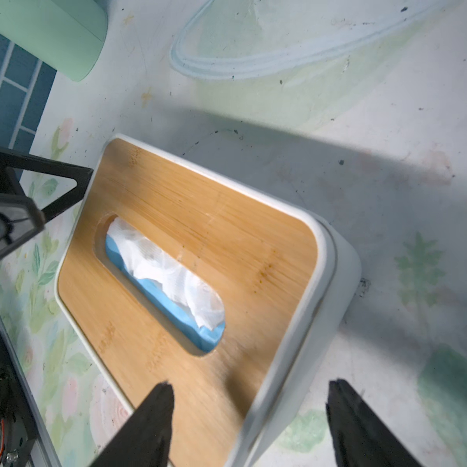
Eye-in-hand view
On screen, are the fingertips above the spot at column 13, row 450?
yes
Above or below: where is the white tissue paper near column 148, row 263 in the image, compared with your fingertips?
above
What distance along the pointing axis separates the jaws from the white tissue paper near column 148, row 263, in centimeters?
6.1
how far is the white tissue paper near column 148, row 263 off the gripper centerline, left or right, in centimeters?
left 5.3
